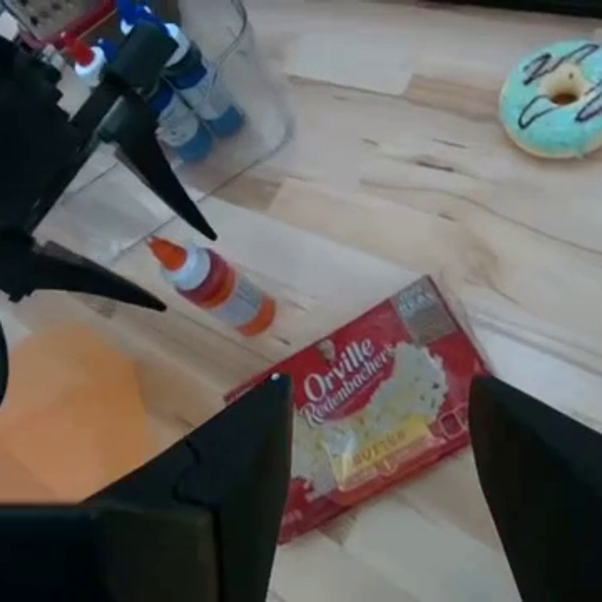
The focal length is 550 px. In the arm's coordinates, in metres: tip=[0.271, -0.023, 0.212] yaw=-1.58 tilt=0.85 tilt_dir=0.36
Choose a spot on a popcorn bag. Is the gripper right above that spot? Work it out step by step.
Popcorn bag: pixel (382, 377)
Spot straight below the gripper: (506, 491)
Error right in the picture ≈ -0.066 m
Error up in the picture ≈ 0.067 m
Picture right, in the arm's axes = (cos(yaw), sin(yaw)) = (cos(-1.58), sin(-1.58)) = (-0.009, -1.000)
Picture up, in the arm's axes = (-sin(yaw), cos(yaw)) = (1.000, -0.009)
Move = error right × picture right + error up × picture up = -0.066 × (-0.009, -1.000) + 0.067 × (1.000, -0.009) = (0.068, 0.065) m
Target = tip + move = (0.271, -0.023) + (0.068, 0.065) = (0.339, 0.042) m
Distance to move = √(0.068² + 0.065²) = 0.094 m
Lined up (within 0.02 m)? 0.094 ≥ 0.02, so no
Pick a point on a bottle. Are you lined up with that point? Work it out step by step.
Bottle: pixel (203, 276)
Spot straight below the gripper: (506, 491)
Error right in the picture ≈ -0.152 m
Error up in the picture ≈ 0.119 m
Picture right, in the arm's axes = (cos(yaw), sin(yaw)) = (cos(-1.58), sin(-1.58)) = (-0.009, -1.000)
Picture up, in the arm's axes = (-sin(yaw), cos(yaw)) = (1.000, -0.009)
Move = error right × picture right + error up × picture up = -0.152 × (-0.009, -1.000) + 0.119 × (1.000, -0.009) = (0.120, 0.151) m
Target = tip + move = (0.271, -0.023) + (0.120, 0.151) = (0.391, 0.128) m
Distance to move = √(0.120² + 0.151²) = 0.193 m
Lined up (within 0.02 m)? 0.193 ≥ 0.02, so no
